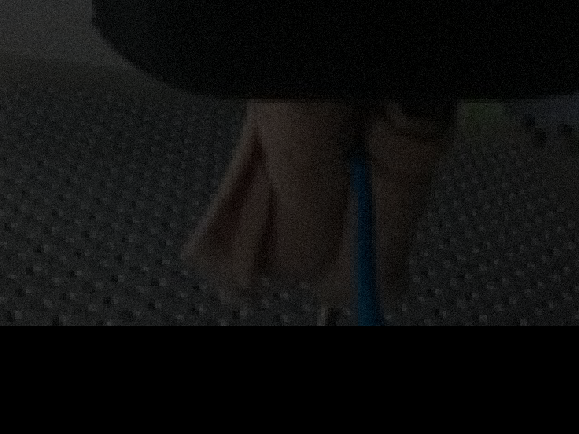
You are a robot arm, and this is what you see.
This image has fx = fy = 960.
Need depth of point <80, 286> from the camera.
around 17.9 inches
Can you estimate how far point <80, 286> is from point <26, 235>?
around 2.2 inches
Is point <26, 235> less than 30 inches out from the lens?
yes
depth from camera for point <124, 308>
around 17.4 inches
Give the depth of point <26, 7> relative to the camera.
around 44.8 inches
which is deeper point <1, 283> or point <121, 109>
point <121, 109>
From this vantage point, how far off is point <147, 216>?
around 20.9 inches
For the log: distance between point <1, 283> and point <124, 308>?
around 2.4 inches
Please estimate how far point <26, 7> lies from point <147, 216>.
around 27.0 inches
